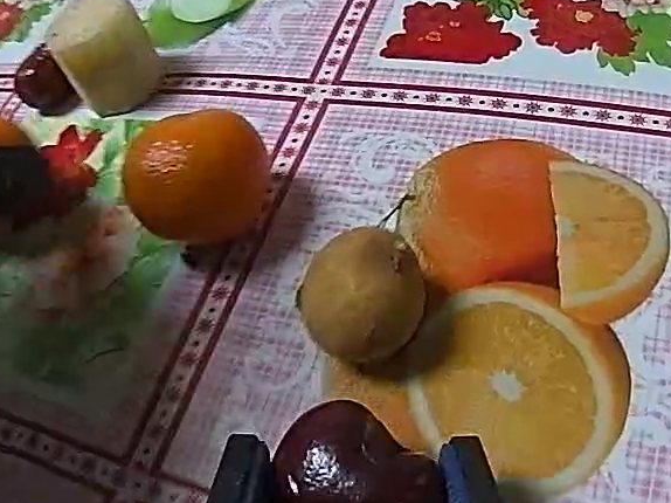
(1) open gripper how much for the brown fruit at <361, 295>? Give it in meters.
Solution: 0.026 meters wide.
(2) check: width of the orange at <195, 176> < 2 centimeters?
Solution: No.
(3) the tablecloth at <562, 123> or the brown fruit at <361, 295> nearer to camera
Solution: The brown fruit, by the look of it.
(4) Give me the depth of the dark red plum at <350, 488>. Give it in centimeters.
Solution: Its depth is about 11.0 centimeters.
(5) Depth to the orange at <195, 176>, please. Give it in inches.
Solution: Depth: 6.3 inches.
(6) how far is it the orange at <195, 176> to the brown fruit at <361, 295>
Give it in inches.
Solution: It comes to 2.0 inches.
